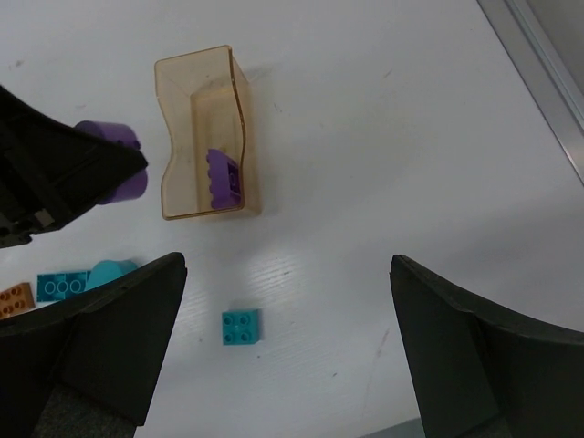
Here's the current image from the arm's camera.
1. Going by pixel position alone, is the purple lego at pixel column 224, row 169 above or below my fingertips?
In the frame, the purple lego at pixel column 224, row 169 is above the fingertips.
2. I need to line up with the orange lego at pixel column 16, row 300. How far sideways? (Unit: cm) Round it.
For the orange lego at pixel column 16, row 300: 32 centimeters left.
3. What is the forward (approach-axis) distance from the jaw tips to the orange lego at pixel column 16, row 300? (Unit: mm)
That'd be 103 millimeters.
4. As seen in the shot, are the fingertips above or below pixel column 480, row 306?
In the shot, the fingertips are above pixel column 480, row 306.
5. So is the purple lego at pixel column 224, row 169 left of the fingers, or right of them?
Left for the purple lego at pixel column 224, row 169.
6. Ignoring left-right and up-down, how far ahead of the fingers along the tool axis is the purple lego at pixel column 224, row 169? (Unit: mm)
180 millimeters in the pointing direction.
